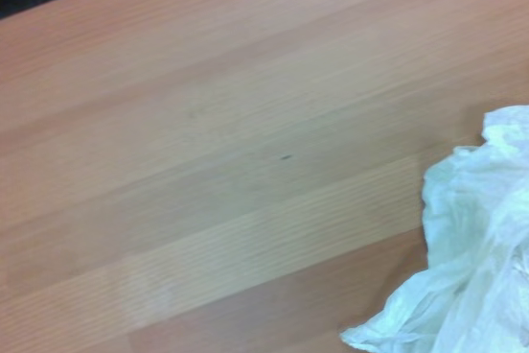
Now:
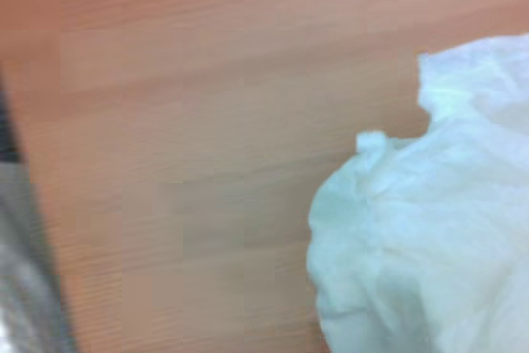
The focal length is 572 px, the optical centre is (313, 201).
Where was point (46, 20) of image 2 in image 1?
out of view
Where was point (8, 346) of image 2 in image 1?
out of view
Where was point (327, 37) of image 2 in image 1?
[76, 94]
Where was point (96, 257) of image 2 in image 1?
out of view
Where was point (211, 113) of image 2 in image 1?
out of view
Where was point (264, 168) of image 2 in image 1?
[41, 213]
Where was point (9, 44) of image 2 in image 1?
out of view
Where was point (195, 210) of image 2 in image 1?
out of view
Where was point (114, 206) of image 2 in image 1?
out of view
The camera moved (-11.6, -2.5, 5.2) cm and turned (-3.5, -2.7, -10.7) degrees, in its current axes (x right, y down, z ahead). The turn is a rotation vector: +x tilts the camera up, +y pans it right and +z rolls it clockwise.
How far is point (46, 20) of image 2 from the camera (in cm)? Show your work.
Same point in image 1: out of view, so can't triangulate
Estimated depth ~ 29.9 cm
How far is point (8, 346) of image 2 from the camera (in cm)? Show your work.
Same point in image 1: out of view, so can't triangulate
Estimated depth ~ 39.1 cm
